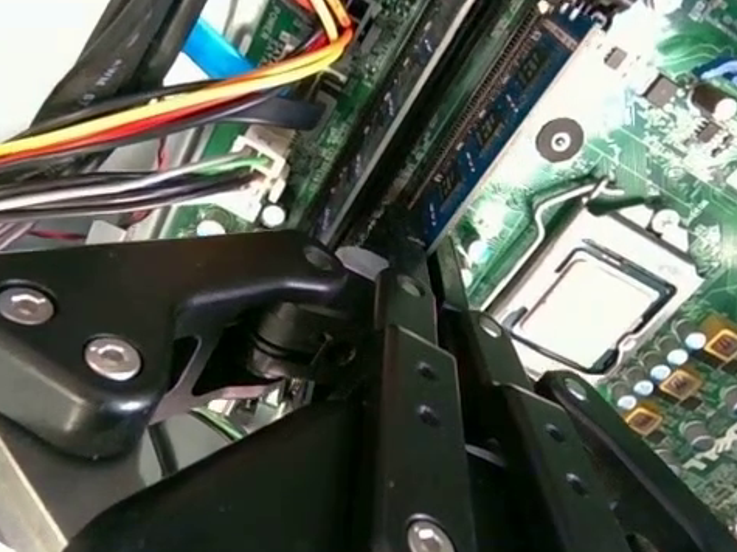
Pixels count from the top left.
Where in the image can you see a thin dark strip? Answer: column 402, row 101
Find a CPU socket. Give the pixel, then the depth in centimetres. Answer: column 588, row 293, 18.0 cm
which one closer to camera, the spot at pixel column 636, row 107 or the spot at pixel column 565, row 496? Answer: The spot at pixel column 565, row 496.
